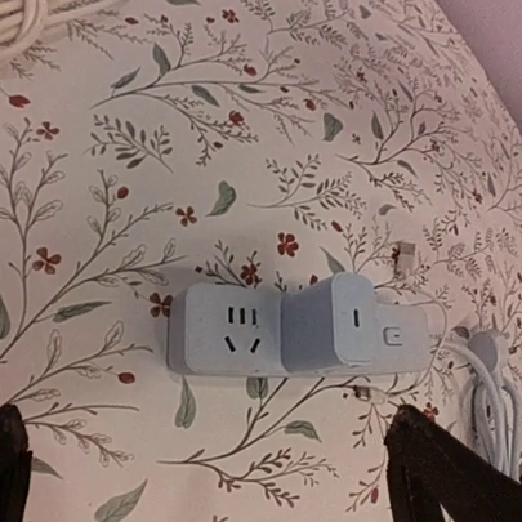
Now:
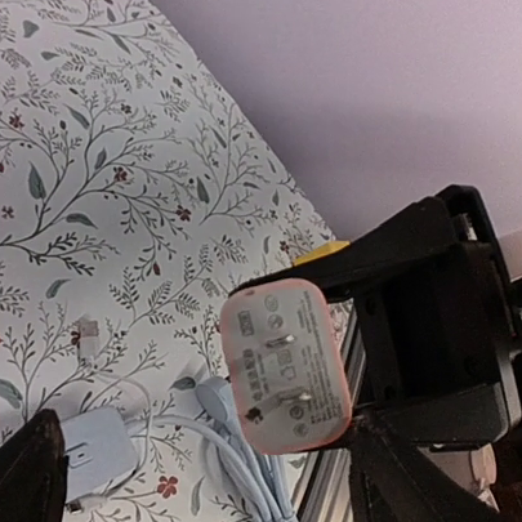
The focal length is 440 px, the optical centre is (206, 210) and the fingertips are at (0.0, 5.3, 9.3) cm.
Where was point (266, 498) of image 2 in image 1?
[501, 457]
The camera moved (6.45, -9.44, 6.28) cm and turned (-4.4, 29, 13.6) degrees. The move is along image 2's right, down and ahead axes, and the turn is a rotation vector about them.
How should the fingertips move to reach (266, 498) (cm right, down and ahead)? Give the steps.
Match in image 1: (501, 457)
Lens distortion: too large to triangulate
Depth ≈ 28.8 cm
Right of the camera ≈ 4.6 cm
Down from the camera ≈ 22.1 cm
Offset = (right, down, depth) - fingertips = (4.6, 22.1, 28.8) - (0.0, 5.3, 9.3) = (4.6, 16.8, 19.5) cm
If I closed now, would that point be between the fingertips? no
